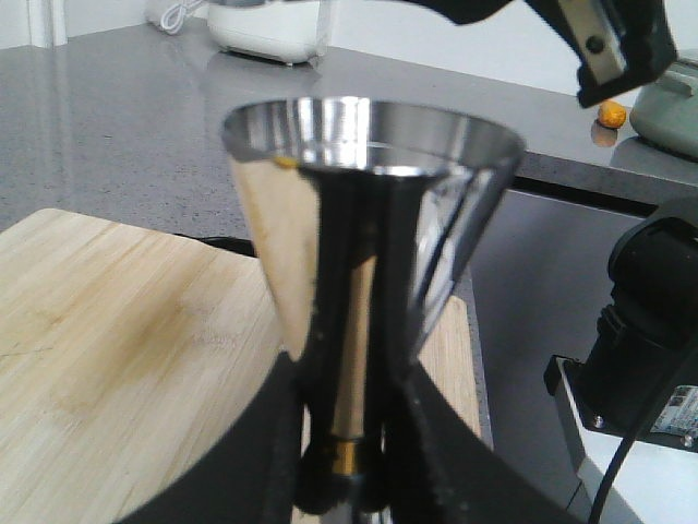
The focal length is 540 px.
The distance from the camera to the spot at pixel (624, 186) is 0.78m.
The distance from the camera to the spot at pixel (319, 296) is 0.08m.
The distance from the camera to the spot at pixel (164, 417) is 0.22m.
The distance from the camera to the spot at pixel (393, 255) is 0.07m.
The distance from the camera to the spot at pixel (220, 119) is 0.65m.
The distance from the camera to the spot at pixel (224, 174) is 0.50m.
